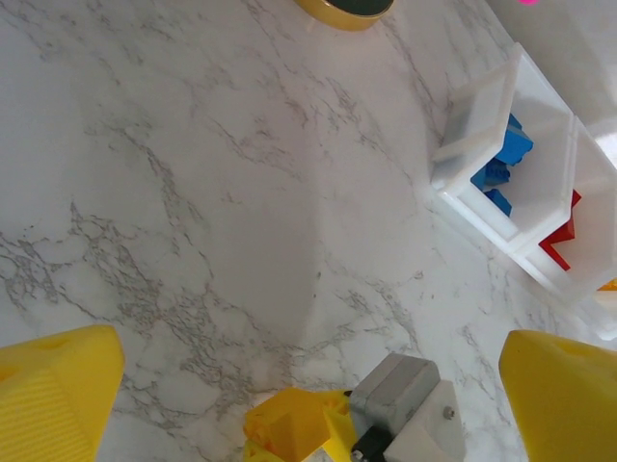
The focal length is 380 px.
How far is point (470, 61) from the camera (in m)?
0.479
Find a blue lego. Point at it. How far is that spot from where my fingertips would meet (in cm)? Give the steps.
Where the fingertips would meet: at (311, 346), depth: about 9.5 cm
Blue lego: at (494, 194), depth: about 39.8 cm
Forward = object depth - fingertip depth = 39.8 - 9.5 = 30.3 cm
Right of the fingertips: about 19.7 cm
Down from the fingertips: about -6.6 cm
Total distance = sqrt(forward^2 + right^2 + down^2) = sqrt(30.3^2 + 19.7^2 + (-6.6)^2) = 36.7 cm
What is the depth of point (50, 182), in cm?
21.2
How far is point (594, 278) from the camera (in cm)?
42.6
